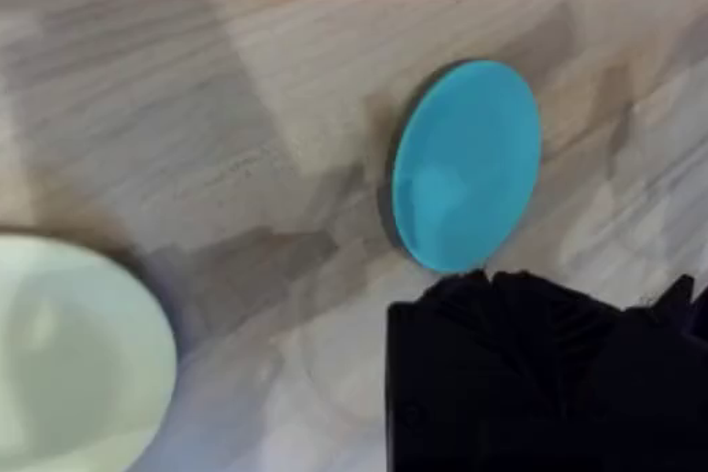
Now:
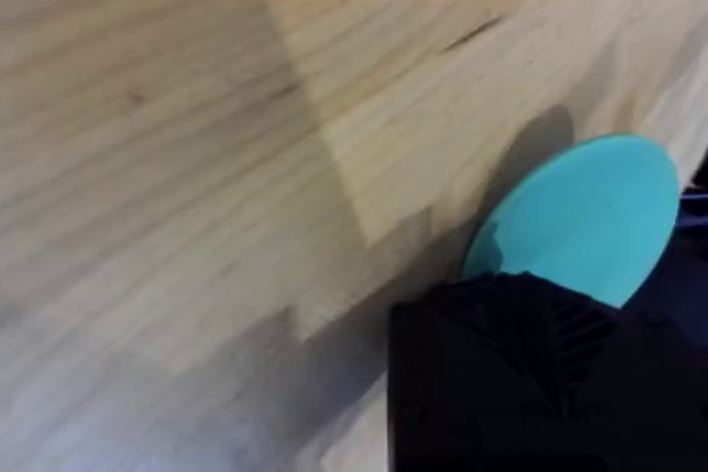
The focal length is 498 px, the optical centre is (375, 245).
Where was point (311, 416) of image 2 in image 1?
[277, 231]
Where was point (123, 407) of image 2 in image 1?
[140, 148]
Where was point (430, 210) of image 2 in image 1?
[371, 99]
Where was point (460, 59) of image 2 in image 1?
out of view
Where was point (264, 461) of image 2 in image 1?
[240, 248]
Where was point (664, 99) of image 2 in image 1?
[685, 77]
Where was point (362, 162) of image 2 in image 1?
[298, 42]
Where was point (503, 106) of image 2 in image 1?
[434, 32]
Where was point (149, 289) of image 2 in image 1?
[154, 79]
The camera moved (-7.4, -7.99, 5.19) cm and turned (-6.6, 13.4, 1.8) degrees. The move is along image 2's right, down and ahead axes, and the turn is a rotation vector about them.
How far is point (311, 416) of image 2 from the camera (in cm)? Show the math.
Same point in image 1: (277, 231)
Lens distortion: small
With the camera's turn undone = (277, 231) rotated by (6.6, -13.4, -1.8) degrees = (144, 175)
Parallax in y = 175 - 416 = -241 px
Pixels from centre = 175 - 245 = -70 px
Depth = (focal length * move down - pixels from centre * move ahead) / parallax = (498 * (-7.99) - (-70) * 5.19) / (-241) = (-3979.02 - (-363.3)) / (-241) = -3615.72 / (-241) = 15.0 cm
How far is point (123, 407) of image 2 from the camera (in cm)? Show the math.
Same point in image 1: (140, 148)
Lens distortion: small
With the camera's turn undone = (140, 148) rotated by (6.6, -13.4, -1.8) degrees = (-40, 76)
Parallax in y = 76 - 407 = -331 px
Pixels from centre = 76 - 245 = -169 px
Depth = (focal length * move down - pixels from centre * move ahead) / parallax = (498 * (-7.99) - (-169) * 5.19) / (-331) = (-3979.02 - (-877.11)) / (-331) = -3101.91 / (-331) = 9.4 cm
